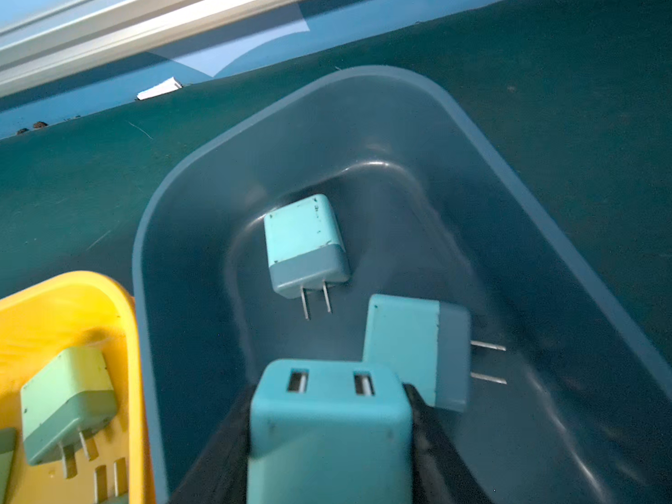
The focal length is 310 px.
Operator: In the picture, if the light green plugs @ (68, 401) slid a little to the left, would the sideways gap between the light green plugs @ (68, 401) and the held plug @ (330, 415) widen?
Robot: yes
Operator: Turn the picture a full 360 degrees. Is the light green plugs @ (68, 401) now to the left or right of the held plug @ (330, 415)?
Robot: left
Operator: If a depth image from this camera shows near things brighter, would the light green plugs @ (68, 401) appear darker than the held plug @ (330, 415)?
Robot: yes
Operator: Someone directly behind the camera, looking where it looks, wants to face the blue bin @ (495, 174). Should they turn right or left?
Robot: right
